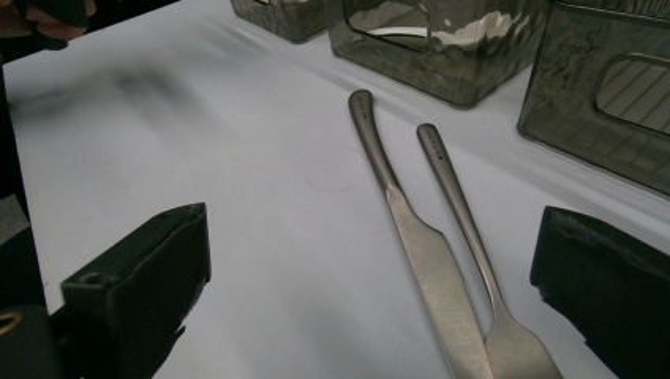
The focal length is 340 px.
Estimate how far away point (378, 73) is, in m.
0.28
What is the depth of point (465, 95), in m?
0.22
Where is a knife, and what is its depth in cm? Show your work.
Position in the image: (433, 264)
Edge pixels: (402, 243), (434, 230)
Apparent size = sqrt((434 - 402)^2 + (243 - 230)^2) = 35 px
Physical size: about 1.7 cm
Depth = focal length * physical size / apparent size = 340 * 1.7 / 35 = 16.5 cm
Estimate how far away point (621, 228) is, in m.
0.15
